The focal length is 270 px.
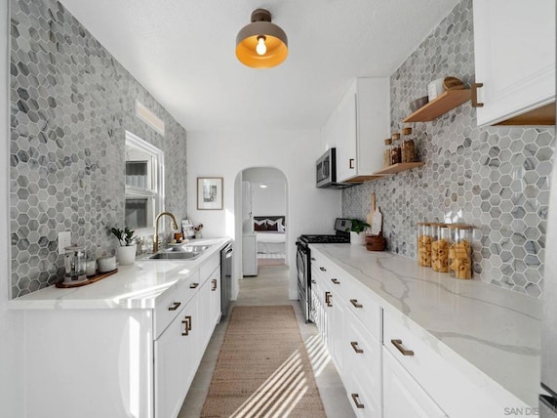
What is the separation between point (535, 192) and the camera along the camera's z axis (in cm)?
116

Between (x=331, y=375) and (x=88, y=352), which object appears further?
(x=331, y=375)

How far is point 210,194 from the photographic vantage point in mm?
3986

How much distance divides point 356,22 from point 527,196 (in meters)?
1.38

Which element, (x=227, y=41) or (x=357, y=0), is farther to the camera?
(x=227, y=41)

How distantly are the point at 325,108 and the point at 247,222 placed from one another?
10.1 ft

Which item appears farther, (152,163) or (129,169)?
(152,163)

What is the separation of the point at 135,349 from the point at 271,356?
148 centimetres

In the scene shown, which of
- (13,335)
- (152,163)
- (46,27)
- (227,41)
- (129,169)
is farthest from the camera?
(152,163)

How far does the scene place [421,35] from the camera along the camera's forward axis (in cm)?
188

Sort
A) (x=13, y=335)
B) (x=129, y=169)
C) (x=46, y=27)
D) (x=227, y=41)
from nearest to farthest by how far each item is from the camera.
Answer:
(x=13, y=335)
(x=46, y=27)
(x=227, y=41)
(x=129, y=169)

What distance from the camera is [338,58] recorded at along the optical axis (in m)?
2.14

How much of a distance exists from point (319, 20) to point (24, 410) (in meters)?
2.59

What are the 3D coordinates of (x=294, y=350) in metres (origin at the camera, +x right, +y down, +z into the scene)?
(0.14, 1.33, 2.52)

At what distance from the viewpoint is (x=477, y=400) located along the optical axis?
71 centimetres

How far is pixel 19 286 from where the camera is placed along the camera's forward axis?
118 centimetres

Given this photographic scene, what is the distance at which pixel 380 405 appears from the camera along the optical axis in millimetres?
1231

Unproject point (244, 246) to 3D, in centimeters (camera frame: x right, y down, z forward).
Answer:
(-70, 75, 532)

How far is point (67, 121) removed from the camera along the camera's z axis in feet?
4.88

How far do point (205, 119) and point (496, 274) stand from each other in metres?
3.29

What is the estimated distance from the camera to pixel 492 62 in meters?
0.96

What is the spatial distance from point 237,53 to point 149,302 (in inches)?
55.7

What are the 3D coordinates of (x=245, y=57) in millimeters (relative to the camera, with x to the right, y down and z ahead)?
(-200, -896, 1567)
